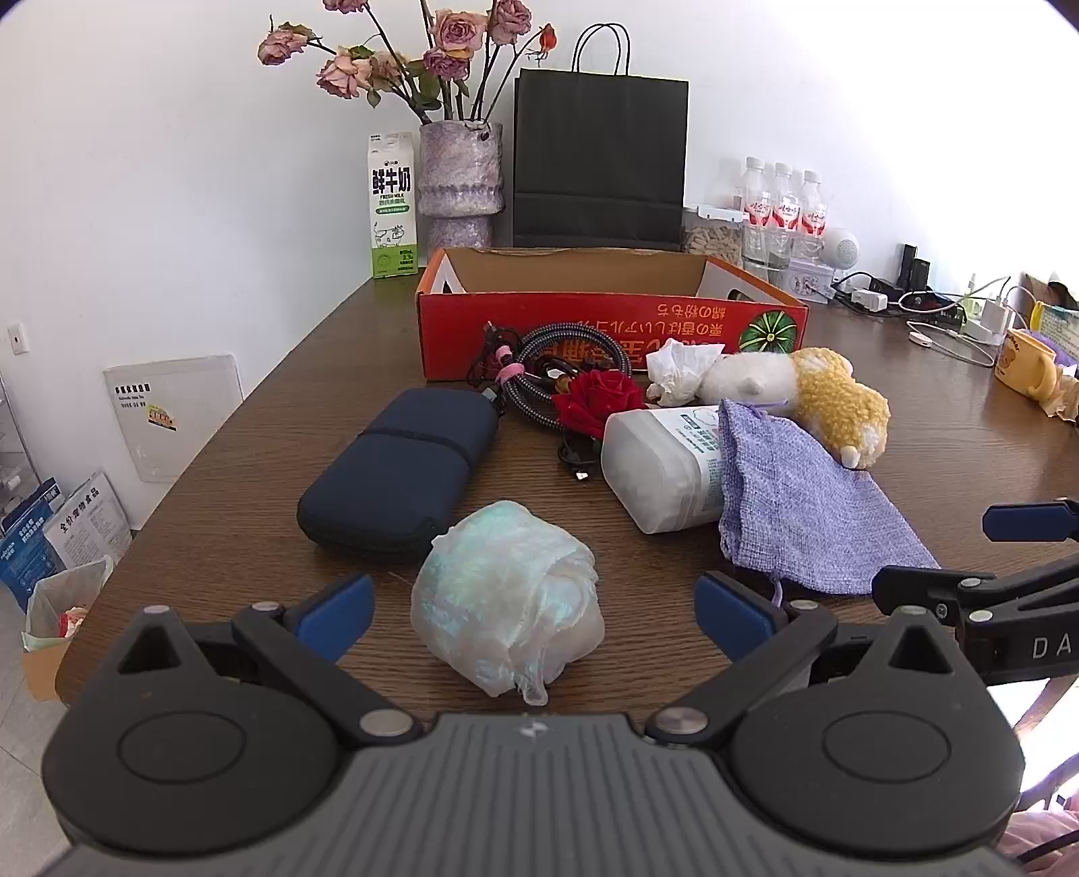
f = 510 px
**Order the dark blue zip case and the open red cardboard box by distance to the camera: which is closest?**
the dark blue zip case

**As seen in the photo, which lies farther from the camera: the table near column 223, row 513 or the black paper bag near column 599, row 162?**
the black paper bag

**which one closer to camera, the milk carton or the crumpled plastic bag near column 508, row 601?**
the crumpled plastic bag

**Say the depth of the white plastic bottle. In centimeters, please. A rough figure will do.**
22 centimetres

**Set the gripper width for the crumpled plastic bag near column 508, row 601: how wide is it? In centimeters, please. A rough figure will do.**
6 centimetres

